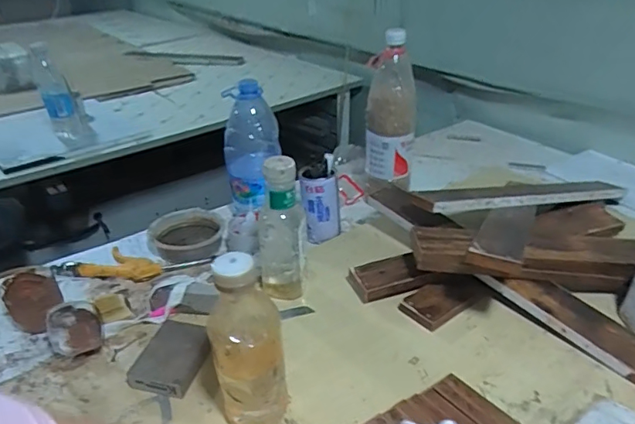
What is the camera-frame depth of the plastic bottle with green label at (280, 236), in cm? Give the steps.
Edge pixels: (280, 155), (280, 299)
Actual size across the view ≈ 20.0 cm
Apparent size = 299 - 155 = 144 px
Focal length ≈ 500 px
Distance from the camera = focal length × actual size / apparent size = 500 × 20.0 / 144 = 69.4 cm
